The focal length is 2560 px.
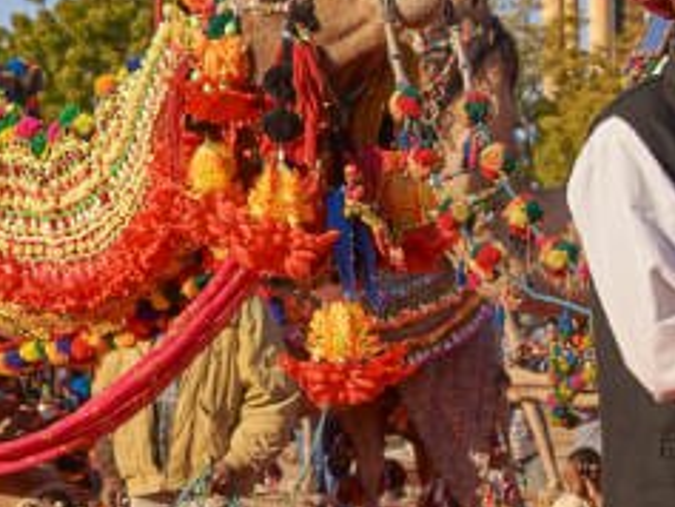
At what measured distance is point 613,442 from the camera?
4301 millimetres

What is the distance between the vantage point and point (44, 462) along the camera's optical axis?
6580 mm

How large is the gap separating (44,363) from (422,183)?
42.0 inches

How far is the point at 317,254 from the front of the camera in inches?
231

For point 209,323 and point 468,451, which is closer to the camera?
point 209,323

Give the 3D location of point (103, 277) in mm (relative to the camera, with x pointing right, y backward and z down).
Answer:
(-561, -6152, 58)

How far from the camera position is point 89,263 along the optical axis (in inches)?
243

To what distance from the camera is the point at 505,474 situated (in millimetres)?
11850

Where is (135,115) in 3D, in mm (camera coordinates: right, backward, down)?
(-483, -6134, -330)

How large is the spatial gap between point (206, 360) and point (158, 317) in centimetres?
399

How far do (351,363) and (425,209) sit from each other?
62.1 inches

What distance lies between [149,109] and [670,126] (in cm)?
214

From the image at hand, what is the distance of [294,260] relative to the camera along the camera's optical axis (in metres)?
5.84

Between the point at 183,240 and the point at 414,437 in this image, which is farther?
the point at 414,437

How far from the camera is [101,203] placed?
20.3ft

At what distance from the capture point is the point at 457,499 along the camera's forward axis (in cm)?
1166

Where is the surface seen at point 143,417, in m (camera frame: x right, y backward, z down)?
(-0.77, -10.12, 0.65)

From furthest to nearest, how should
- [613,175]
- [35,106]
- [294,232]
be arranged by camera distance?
[35,106] → [294,232] → [613,175]

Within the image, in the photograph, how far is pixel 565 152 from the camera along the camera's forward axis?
34.2m

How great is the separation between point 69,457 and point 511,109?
5.15ft

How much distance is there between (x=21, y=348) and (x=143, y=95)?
2.35ft

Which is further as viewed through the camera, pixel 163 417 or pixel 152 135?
pixel 163 417

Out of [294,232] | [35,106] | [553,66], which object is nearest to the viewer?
[294,232]
